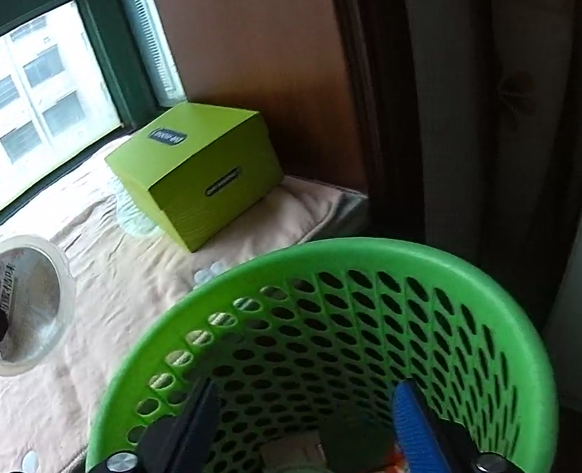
> Quick one: depth of the green basket at (502, 301), in mm? Tell me briefly.
The depth is 195mm.
> What's the 3D distance point (305, 246) to the green basket at (502, 301), in mm? Tell me briefly.
It comes to 153mm.
> What is the depth value of point (467, 283), in mm? Tell me briefly.
221mm, roughly.
